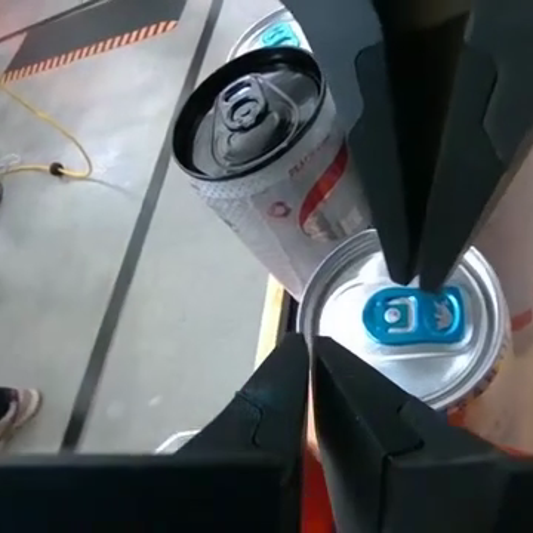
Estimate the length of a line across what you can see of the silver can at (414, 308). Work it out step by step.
Real size ≈ 5.2 cm
Endpoints: (326, 259), (512, 363)
Apparent size = √((512 − 326)² + (363 − 259)²) = 213 px
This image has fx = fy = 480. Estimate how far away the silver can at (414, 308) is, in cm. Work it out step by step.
Distance from the camera = focal length × real size / apparent size = 480 × 5.2 / 213 = 11.7 cm
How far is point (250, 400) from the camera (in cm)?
7.2
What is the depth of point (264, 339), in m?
0.329
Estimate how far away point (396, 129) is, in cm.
8.2
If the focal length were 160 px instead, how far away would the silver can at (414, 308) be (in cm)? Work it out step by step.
Distance from the camera = focal length × real size / apparent size = 160 × 5.2 / 213 = 3.9 cm
